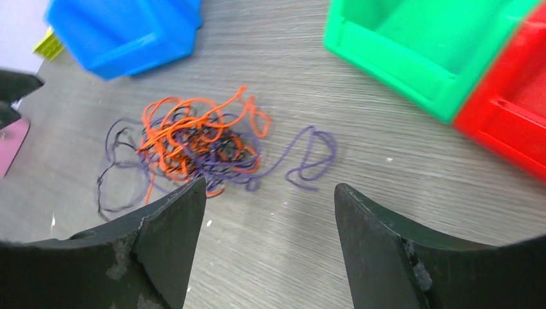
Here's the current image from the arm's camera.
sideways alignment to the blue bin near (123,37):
Left 22 centimeters.
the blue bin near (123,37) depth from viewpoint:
41 centimeters.
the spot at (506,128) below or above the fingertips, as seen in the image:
Above.
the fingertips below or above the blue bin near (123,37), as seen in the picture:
Below.
